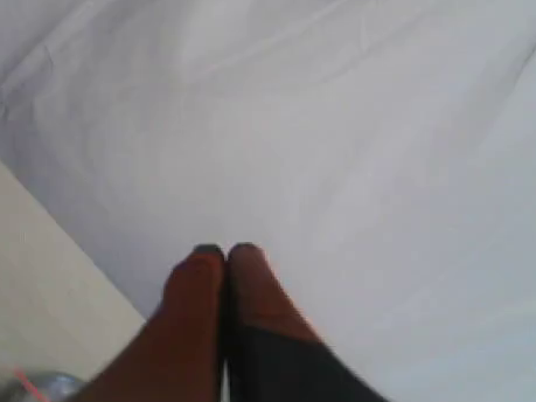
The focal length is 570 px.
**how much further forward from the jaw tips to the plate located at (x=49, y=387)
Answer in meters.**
0.287 meters

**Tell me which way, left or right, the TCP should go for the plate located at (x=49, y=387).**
left

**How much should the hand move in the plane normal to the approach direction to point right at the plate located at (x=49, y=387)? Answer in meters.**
left 0.150 meters; down 0.307 meters

